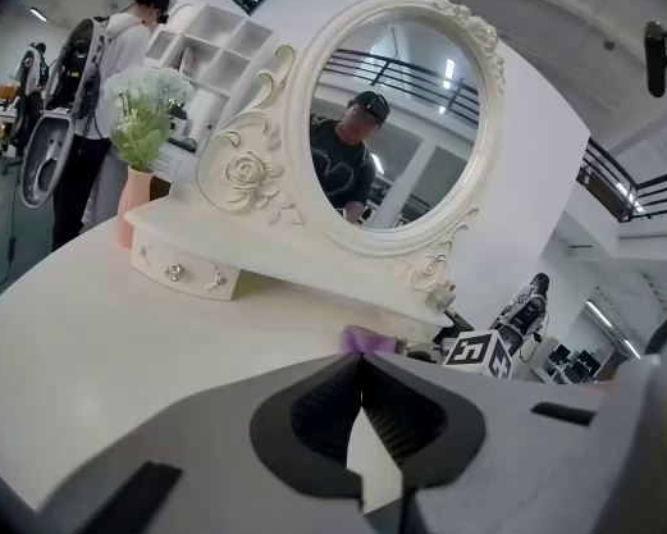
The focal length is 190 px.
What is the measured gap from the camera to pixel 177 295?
25.2cm

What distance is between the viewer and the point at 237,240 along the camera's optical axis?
32.2cm

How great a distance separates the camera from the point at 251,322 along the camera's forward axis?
0.294m

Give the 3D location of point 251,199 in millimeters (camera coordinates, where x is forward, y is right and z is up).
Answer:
(333, -152, 123)

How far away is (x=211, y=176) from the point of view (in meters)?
0.292

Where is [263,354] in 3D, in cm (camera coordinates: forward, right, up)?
(25.5, -10.0, -12.2)

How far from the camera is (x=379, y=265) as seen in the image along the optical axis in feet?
1.571

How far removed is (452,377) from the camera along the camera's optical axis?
0.071 metres

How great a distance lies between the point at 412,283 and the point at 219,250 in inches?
19.04

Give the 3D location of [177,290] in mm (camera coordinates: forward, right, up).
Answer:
(253, -235, -36)

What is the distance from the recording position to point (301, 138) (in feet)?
0.958

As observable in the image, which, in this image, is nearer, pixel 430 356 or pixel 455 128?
pixel 430 356

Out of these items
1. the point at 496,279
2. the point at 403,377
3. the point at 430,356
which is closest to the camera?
the point at 403,377

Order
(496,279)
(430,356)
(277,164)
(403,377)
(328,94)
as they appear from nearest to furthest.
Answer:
(403,377)
(430,356)
(277,164)
(496,279)
(328,94)

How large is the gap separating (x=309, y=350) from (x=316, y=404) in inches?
9.93

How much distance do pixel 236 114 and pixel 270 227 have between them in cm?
21.3

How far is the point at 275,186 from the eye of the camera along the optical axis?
335mm

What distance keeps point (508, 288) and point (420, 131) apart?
2.922m

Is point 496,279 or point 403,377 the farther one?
point 496,279

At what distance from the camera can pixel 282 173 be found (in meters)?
0.326

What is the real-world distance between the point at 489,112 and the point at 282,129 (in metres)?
0.564

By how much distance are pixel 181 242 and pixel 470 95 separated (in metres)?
4.137
